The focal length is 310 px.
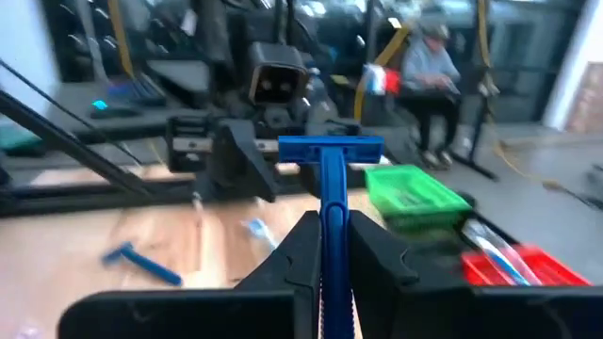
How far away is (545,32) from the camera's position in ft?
13.152

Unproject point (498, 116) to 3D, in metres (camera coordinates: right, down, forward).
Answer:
(2.766, -0.764, 4.372)

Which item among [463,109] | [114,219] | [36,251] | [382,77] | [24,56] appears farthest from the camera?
[463,109]

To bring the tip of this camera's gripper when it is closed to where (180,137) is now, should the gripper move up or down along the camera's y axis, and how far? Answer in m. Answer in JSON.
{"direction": "up", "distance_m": 0.045}

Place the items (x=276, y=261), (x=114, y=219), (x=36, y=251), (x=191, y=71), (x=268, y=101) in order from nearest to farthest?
(x=276, y=261) < (x=268, y=101) < (x=36, y=251) < (x=114, y=219) < (x=191, y=71)

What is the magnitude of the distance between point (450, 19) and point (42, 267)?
3991mm

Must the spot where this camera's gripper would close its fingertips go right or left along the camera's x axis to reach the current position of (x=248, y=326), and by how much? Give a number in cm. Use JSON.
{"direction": "left", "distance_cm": 1.7}

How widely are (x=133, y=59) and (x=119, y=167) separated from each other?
2.883m

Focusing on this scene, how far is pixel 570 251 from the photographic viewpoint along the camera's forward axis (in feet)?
6.258

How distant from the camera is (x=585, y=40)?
13.088 feet

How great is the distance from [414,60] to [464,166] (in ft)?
3.987

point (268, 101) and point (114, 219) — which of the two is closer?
point (268, 101)

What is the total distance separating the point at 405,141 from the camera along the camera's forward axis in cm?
360.2

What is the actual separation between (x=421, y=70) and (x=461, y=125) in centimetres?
105.5

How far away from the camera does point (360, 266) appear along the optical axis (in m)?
0.081

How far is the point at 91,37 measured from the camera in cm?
269.2

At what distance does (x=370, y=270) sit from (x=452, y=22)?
404.5 centimetres

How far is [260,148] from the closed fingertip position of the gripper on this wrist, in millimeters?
185

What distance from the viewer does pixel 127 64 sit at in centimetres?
282.4

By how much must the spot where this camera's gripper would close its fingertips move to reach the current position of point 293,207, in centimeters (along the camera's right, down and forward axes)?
(-3.6, 5.2, 44.6)

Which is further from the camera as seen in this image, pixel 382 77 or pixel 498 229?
pixel 382 77

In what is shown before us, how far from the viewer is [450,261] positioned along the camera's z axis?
37.2 centimetres

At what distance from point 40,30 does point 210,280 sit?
131.29 inches

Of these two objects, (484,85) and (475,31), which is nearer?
(484,85)

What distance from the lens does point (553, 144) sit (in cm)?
395.5

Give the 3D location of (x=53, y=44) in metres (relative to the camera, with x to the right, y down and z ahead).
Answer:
(-2.256, -1.102, 2.666)

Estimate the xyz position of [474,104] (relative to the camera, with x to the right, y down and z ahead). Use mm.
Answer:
(1902, -732, 3454)
